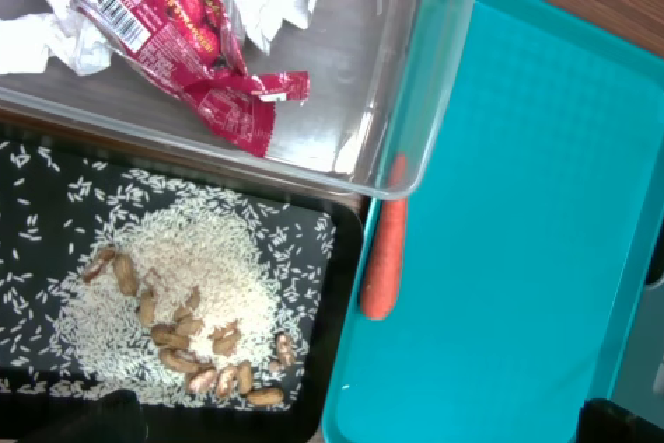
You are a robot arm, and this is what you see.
Q: fingertip offset to the red wrapper in gripper frame? -> 0.111 m to the left, 0.070 m up and 0.227 m forward to get there.
Please report the distance between the lens and the teal tray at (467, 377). -> About 0.420 m.
Is the orange carrot to the gripper's left or to its right? -> I'd say right.
Along the approach axis only, how far from the fingertips to the orange carrot? -> 0.245 m along the approach axis.
